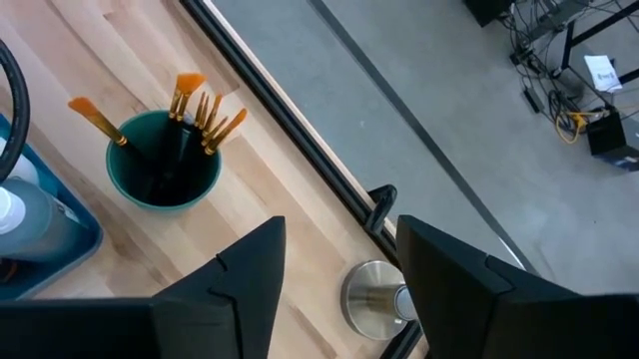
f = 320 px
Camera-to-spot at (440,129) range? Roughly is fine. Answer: 183 cm.
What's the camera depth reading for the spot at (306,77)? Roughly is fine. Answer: 155 cm.
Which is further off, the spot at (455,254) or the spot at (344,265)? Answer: The spot at (344,265).
